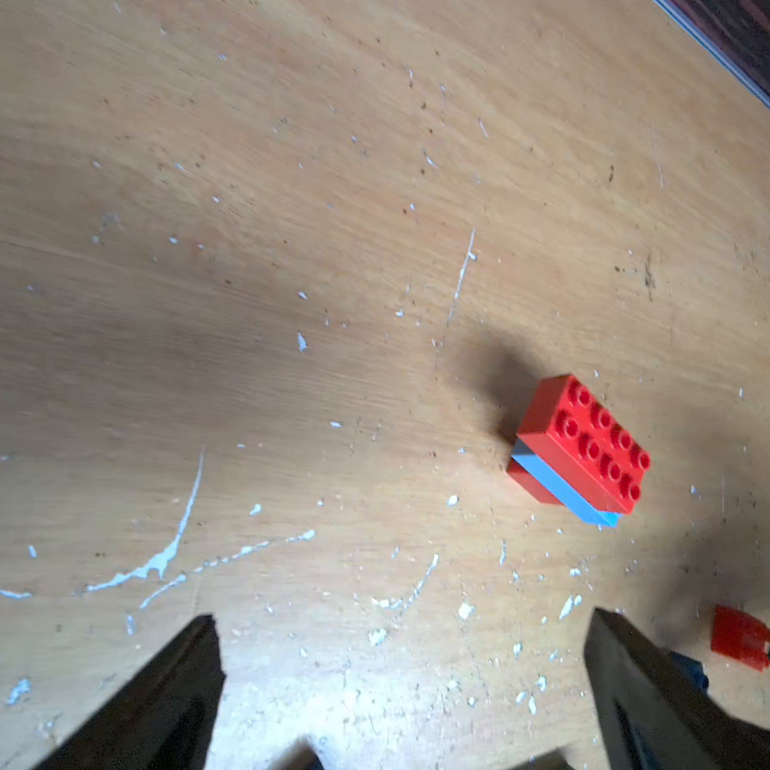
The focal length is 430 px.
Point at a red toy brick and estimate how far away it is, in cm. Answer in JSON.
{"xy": [573, 434], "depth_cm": 19.2}
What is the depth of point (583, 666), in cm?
7.7
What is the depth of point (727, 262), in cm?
39.3
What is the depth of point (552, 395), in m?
0.200
